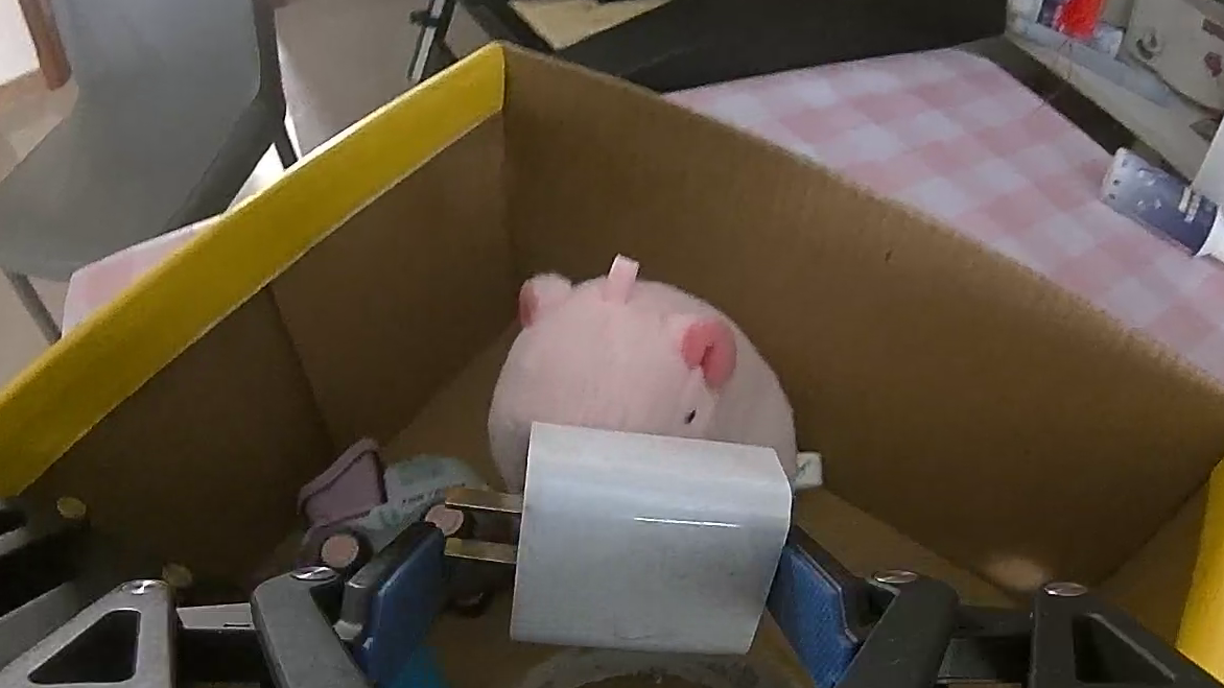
the white charger or the pink checked tablecloth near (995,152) nearer to camera
Tell me briefly.
The white charger is closest.
Estimate the distance between the camera and the pig. No need to be exact. Tell me briefly.
I'd estimate 6 in.
In this picture, how far from the camera is the box? No need to be exact. Tell me briefly.
It's about 8 in away.
